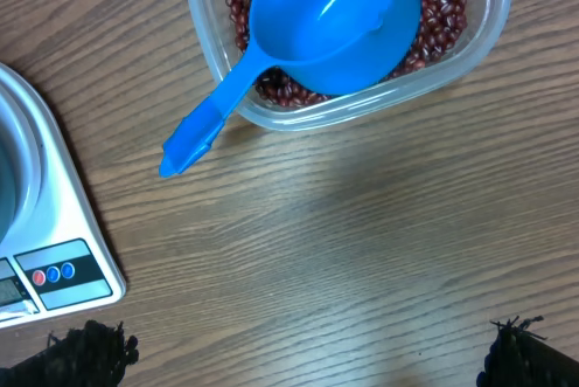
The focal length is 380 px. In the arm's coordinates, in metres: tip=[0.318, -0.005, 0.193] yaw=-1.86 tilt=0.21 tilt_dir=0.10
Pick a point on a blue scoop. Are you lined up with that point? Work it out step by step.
Blue scoop: at (295, 28)
Going straight down, the gripper lands at: (331, 193)
Offset right in the image ≈ -0.019 m
Offset up in the image ≈ 0.104 m
Image right, in the arm's axes = (cos(yaw), sin(yaw)) = (cos(-1.86), sin(-1.86)) = (-0.285, -0.958)
Image up, in the arm's axes = (-sin(yaw), cos(yaw)) = (0.958, -0.285)
Move = offset right * image right + offset up * image up = -0.019 * (-0.285, -0.958) + 0.104 * (0.958, -0.285) = (0.105, -0.011) m
New position = tip + move = (0.318, -0.005) + (0.105, -0.011) = (0.423, -0.016) m
Length of the move = sqrt(0.105^2 + (-0.011)^2) = 0.106 m
Lined up (within 0.02 m)? 0.106 >= 0.02, so no
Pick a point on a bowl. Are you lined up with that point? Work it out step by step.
Bowl: at (414, 85)
Going straight down, the gripper lands at: (331, 193)
Offset right in the image ≈ 0.045 m
Offset up in the image ≈ 0.073 m
Image right, in the arm's axes = (cos(yaw), sin(yaw)) = (cos(-1.86), sin(-1.86)) = (-0.285, -0.958)
Image up, in the arm's axes = (-sin(yaw), cos(yaw)) = (0.958, -0.285)
Move = offset right * image right + offset up * image up = 0.045 * (-0.285, -0.958) + 0.073 * (0.958, -0.285) = (0.057, -0.064) m
New position = tip + move = (0.318, -0.005) + (0.057, -0.064) = (0.375, -0.069) m
Length of the move = sqrt(0.057^2 + (-0.064)^2) = 0.086 m
Lined up (within 0.02 m)? 0.086 >= 0.02, so no
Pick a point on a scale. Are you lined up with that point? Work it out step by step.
Scale: at (49, 275)
Going straight down, the gripper lands at: (331, 193)
Offset right in the image ≈ -0.230 m
Offset up in the image ≈ -0.071 m
Image right, in the arm's axes = (cos(yaw), sin(yaw)) = (cos(-1.86), sin(-1.86)) = (-0.285, -0.958)
Image up, in the arm's axes = (-sin(yaw), cos(yaw)) = (0.958, -0.285)
Move = offset right * image right + offset up * image up = -0.230 * (-0.285, -0.958) + (-0.071) * (0.958, -0.285) = (-0.002, 0.241) m
New position = tip + move = (0.318, -0.005) + (-0.002, 0.241) = (0.316, 0.236) m
Length of the move = sqrt((-0.002)^2 + 0.241^2) = 0.241 m
Lined up (within 0.02 m)? 0.241 >= 0.02, so no
